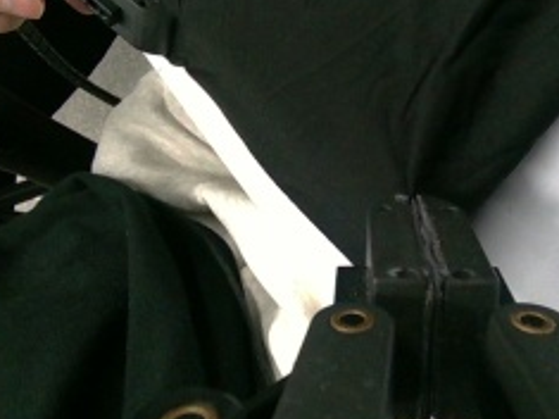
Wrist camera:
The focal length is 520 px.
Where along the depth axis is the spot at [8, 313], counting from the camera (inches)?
11.5 inches

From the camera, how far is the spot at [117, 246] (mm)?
322 millimeters

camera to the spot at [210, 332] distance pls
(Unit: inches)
10.9 inches

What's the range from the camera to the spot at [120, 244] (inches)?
12.7 inches

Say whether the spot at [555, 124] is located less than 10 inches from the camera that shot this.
yes

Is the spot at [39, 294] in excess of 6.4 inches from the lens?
yes

